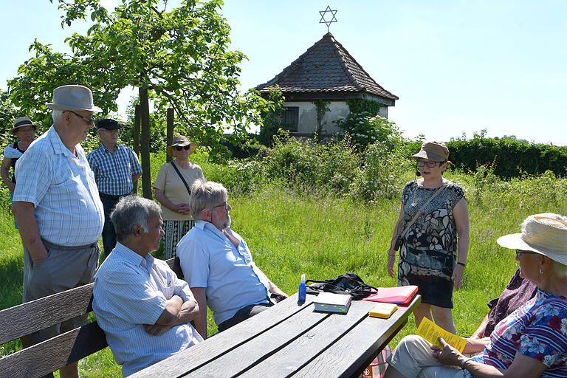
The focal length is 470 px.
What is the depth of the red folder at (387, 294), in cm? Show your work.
Edge pixels: (363, 298), (413, 298)
True span ≈ 36.5 cm
Apparent span = 413 - 363 = 50 px
Distance from the camera = focal length × true span / apparent span = 470 × 36.5 / 50 = 343.1 cm
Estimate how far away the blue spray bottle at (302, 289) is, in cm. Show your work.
Edge pixels: (303, 273), (301, 303)
True span ≈ 21.2 cm
Apparent span = √((303 - 301)² + (303 - 273)²) = 30 px
Distance from the camera = focal length × true span / apparent span = 470 × 21.2 / 30 = 332.1 cm
